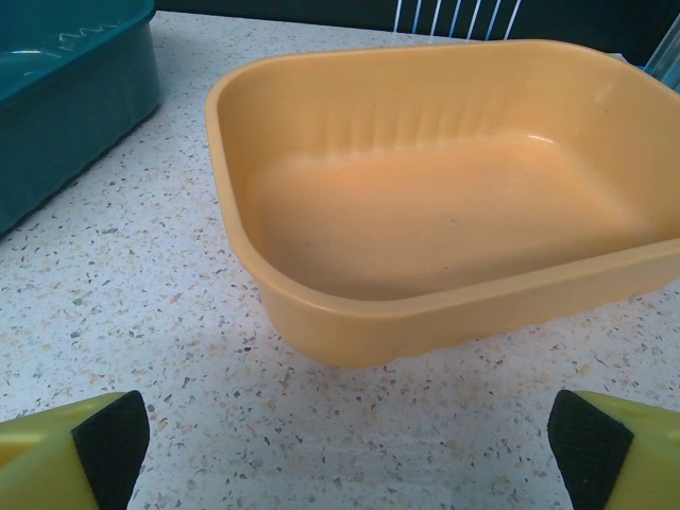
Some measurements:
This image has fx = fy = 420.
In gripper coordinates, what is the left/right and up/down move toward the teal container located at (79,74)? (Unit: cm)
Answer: Left by 13.5 centimetres; up by 6.4 centimetres
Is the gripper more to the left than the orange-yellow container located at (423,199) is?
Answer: Yep
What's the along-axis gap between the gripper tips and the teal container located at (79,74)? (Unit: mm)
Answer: About 159 millimetres
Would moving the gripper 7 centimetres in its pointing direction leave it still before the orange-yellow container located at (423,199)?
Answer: Yep
